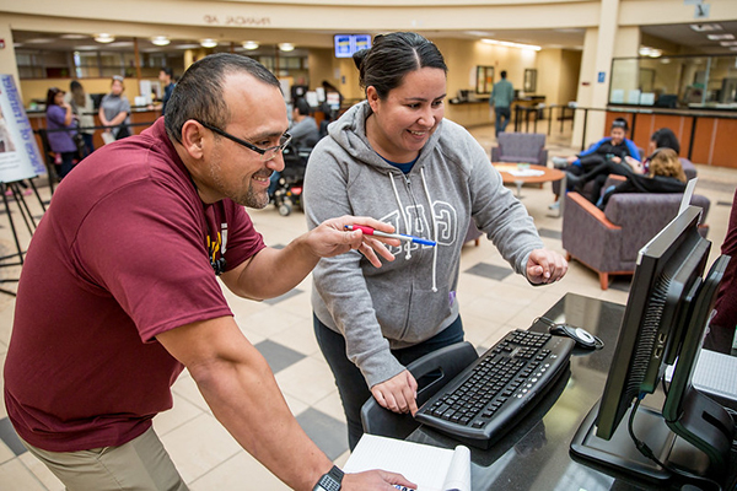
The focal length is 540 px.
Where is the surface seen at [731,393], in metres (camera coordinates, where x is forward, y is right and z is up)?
(1.20, 0.82, -0.33)

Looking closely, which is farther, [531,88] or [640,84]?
[531,88]

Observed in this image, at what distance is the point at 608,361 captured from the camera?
4.64 feet

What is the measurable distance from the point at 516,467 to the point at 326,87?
35.3 feet

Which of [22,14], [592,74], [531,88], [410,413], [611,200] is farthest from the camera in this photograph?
[531,88]

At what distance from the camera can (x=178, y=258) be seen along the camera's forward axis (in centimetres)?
79

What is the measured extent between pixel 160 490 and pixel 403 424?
55 centimetres

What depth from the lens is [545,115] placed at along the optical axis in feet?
65.9

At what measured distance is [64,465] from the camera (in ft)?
3.52

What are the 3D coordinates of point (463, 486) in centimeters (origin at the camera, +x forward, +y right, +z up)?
(89, 16, -40)

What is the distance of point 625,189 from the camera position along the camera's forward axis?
418cm

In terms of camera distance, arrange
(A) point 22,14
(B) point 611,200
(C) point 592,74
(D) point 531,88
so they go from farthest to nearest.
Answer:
(D) point 531,88
(C) point 592,74
(A) point 22,14
(B) point 611,200

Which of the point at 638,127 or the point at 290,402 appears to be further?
the point at 638,127

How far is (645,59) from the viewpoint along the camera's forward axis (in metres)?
10.5

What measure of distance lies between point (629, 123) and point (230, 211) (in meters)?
11.0

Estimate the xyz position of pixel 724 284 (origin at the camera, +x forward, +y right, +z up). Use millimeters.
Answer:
(1535, 1018, -111)

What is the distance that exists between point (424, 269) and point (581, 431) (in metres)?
0.56

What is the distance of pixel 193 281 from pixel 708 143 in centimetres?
1090

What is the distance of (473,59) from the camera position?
16.6m

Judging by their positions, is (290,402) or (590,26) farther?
(590,26)

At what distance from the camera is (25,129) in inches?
153

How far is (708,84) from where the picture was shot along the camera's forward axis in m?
9.84

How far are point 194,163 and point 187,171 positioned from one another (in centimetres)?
3
